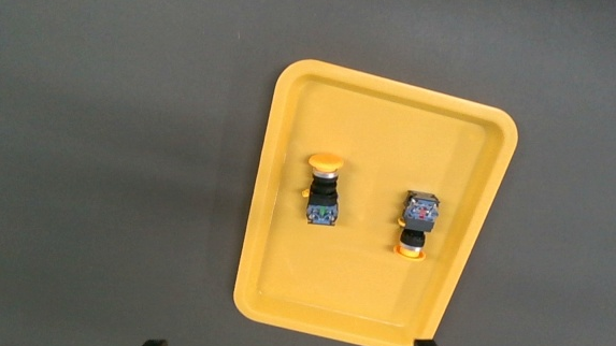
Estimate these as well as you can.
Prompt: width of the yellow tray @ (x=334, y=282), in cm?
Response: 26.4 cm or so.

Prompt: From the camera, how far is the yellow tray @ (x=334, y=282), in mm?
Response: About 550 mm from the camera.

